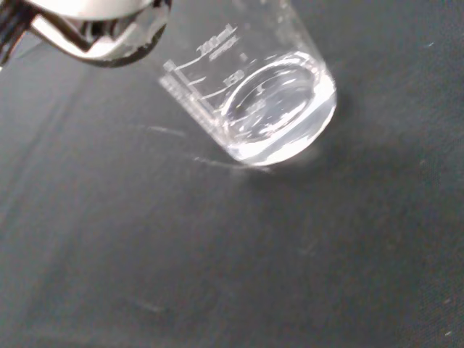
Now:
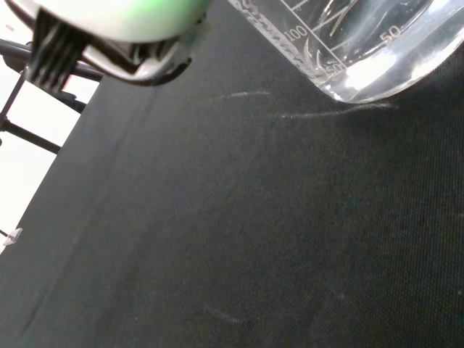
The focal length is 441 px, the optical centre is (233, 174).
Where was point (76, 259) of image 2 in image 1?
out of view
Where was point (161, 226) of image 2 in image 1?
[86, 232]
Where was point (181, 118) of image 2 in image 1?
[102, 135]
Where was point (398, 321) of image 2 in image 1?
[263, 309]
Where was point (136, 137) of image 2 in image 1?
[51, 142]
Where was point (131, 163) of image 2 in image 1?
[48, 167]
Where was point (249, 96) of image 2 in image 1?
[168, 133]
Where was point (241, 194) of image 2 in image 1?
[160, 215]
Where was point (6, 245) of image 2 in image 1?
out of view
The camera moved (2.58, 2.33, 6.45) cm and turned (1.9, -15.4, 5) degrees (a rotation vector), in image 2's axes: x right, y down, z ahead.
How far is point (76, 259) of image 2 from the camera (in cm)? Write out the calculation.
In image 1: out of view, so can't triangulate
Estimated depth ≈ 29.9 cm
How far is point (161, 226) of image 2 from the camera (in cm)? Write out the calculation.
In image 1: (86, 232)
Lens distortion: small
Without the rotation = (86, 232) rotated by (-1.9, 15.4, -5) degrees = (215, 251)
Parallax in x = 215 - 161 = 54 px
Pixels from centre = 215 - 233 = -18 px
Depth = (focal length × move right - pixels from centre × move ahead) / parallax = (441 × 2.58 - (-18) × 6.45) / 54 = (1137.78 - (-116.1)) / 54 = 1253.88 / 54 = 23.2 cm
